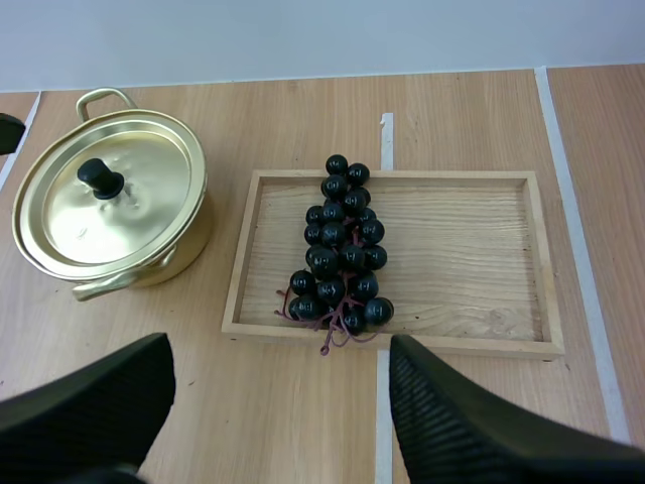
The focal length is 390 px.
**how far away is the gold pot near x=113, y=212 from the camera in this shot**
32.0 cm

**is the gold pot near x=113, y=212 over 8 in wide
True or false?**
false

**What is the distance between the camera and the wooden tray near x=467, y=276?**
32.7 cm

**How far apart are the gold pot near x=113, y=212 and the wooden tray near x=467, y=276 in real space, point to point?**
29.7 cm

